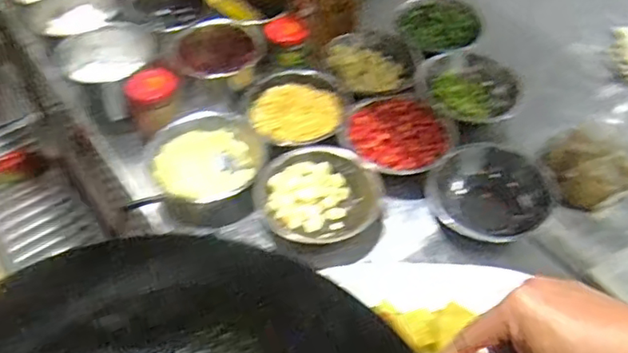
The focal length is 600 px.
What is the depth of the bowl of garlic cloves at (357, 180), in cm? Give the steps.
Edge pixels: (251, 193), (384, 193)
Actual size: about 18.5 cm
Apparent size = 384 - 251 = 133 px
Depth = focal length * actual size / apparent size = 600 * 18.5 / 133 = 83.5 cm
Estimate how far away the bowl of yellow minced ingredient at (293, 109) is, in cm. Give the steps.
Edge pixels: (242, 102), (349, 102)
Actual size: about 16.7 cm
Apparent size = 349 - 242 = 107 px
Depth = focal length * actual size / apparent size = 600 * 16.7 / 107 = 93.6 cm
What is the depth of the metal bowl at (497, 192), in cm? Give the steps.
Edge pixels: (424, 193), (553, 193)
Actual size: about 17.7 cm
Apparent size = 553 - 424 = 129 px
Depth = focal length * actual size / apparent size = 600 * 17.7 / 129 = 82.3 cm
